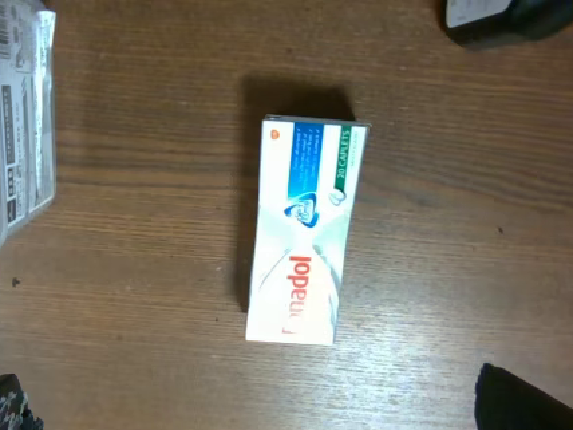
Question: Should a planner that only sees the right half of the picture be able to grasp the dark bottle seen at (487, 24)?
A) yes B) no
Answer: A) yes

Question: If this photo were printed across a two-page spread, which page would the dark bottle seen at (487, 24) be on, left or right?
A) right B) left
Answer: A) right

